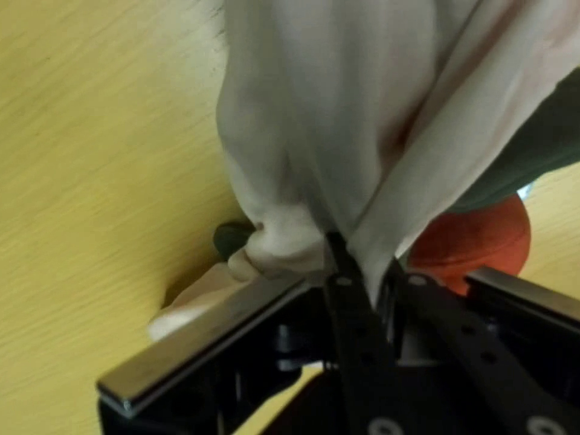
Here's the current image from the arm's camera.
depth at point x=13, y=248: 10.4 in
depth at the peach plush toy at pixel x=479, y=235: 7.8 in
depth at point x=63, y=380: 13.5 in
